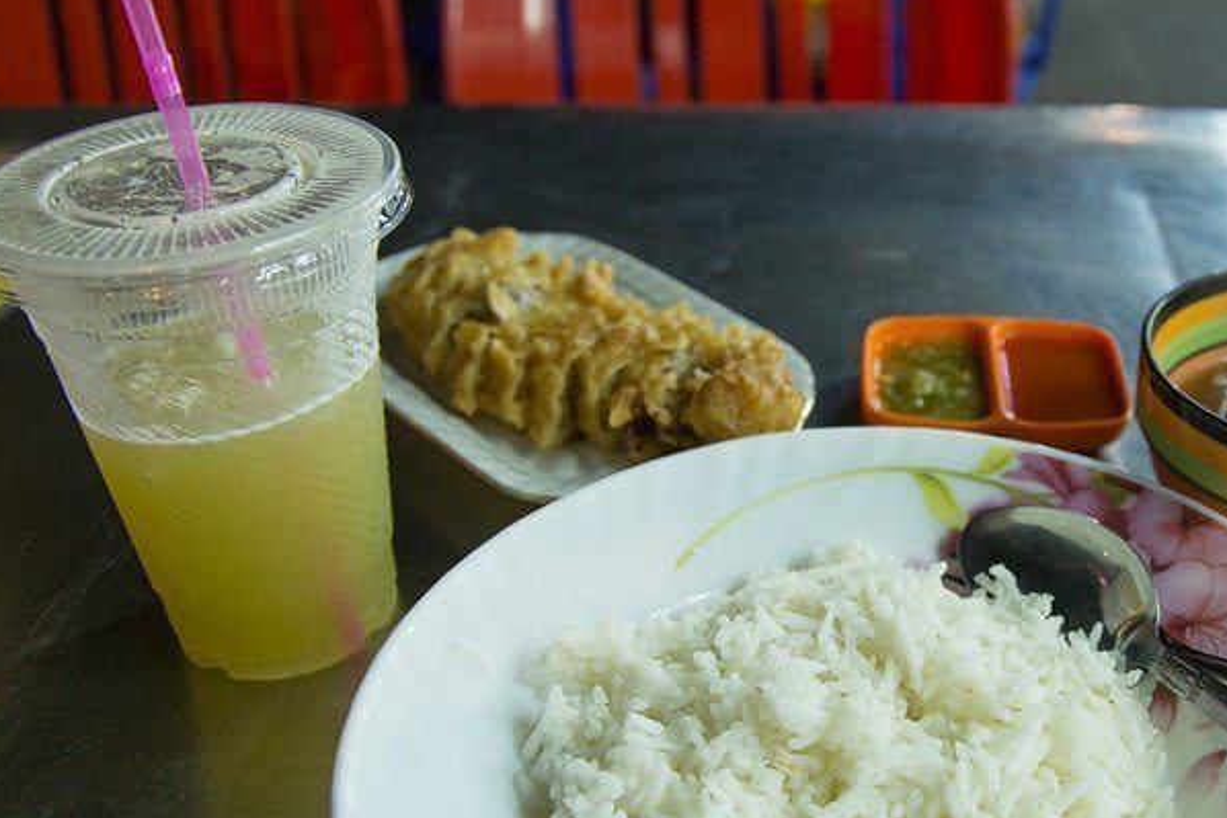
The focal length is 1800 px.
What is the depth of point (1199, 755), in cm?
40.2
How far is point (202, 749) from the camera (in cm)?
42.9
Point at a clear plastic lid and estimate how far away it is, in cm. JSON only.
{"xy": [146, 201], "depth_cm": 39.8}
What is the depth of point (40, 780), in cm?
42.2
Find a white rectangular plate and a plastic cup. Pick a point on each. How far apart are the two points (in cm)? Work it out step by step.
White rectangular plate: at (501, 437), depth ~ 51.8 cm
Plastic cup: at (218, 361), depth ~ 40.6 cm
Difference across the image ~ 4.5 cm
Depth difference = 51.8 - 40.6 = 11.2 cm
Distance = sqrt(difference across the image**2 + depth difference**2) = sqrt(4.5**2 + 11.2**2) = 12.1 cm
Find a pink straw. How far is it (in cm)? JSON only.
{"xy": [156, 64], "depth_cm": 38.8}
